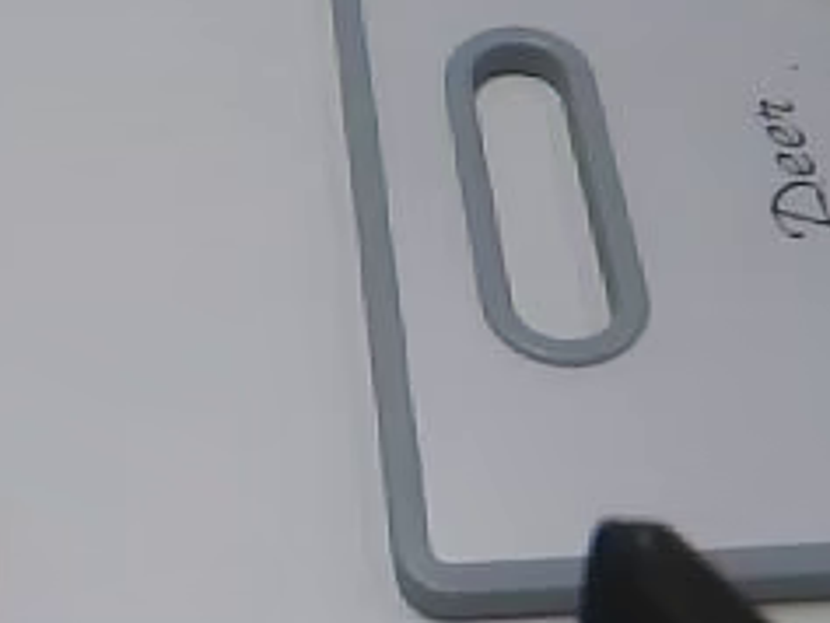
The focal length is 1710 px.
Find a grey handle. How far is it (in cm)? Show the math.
Position in the image: (492, 54)
Edges: (467, 214), (617, 180)
Apparent size = √((617 - 467)² + (214 - 180)²) = 154 px
Actual size ≈ 4.0 cm
Distance = focal length · actual size / apparent size = 1710 · 4.0 / 154 = 44.4 cm
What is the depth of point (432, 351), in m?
0.42
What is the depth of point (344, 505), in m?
0.39
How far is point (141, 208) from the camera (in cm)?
45.5
